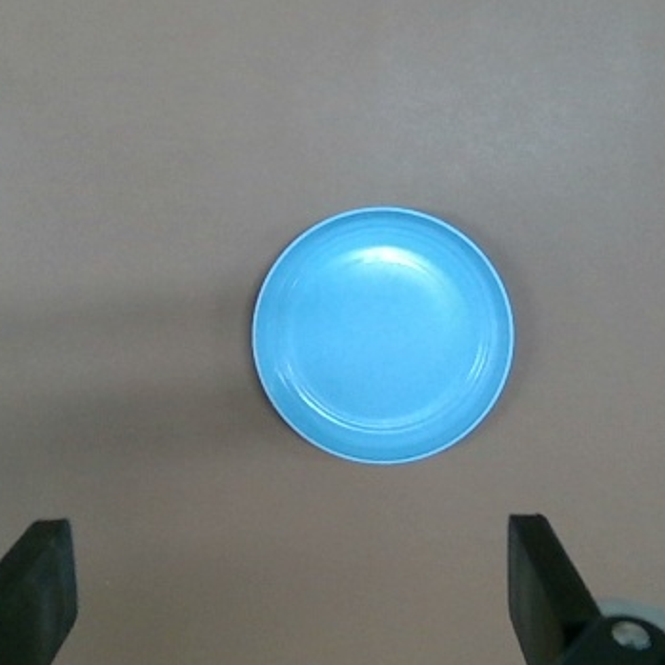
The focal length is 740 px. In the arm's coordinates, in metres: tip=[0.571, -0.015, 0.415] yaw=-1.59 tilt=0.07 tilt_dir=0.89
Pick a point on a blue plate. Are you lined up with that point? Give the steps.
Blue plate: pixel (382, 321)
Where the gripper would land: (353, 297)
Gap right in the image ≈ 0.022 m
Gap up in the image ≈ -0.020 m
Image right, in the arm's axes = (cos(yaw), sin(yaw)) = (cos(-1.59), sin(-1.59)) = (-0.019, -1.000)
Image up, in the arm's axes = (-sin(yaw), cos(yaw)) = (1.000, -0.019)
Move = gap right × image right + gap up × image up = 0.022 × (-0.019, -1.000) + (-0.020) × (1.000, -0.019) = (-0.020, -0.022) m
Target = tip + move = (0.571, -0.015) + (-0.020, -0.022) = (0.551, -0.037) m
Distance to move = √((-0.020)² + (-0.022)²) = 0.030 m
Lined up (within 0.02 m)? 0.030 ≥ 0.02, so no
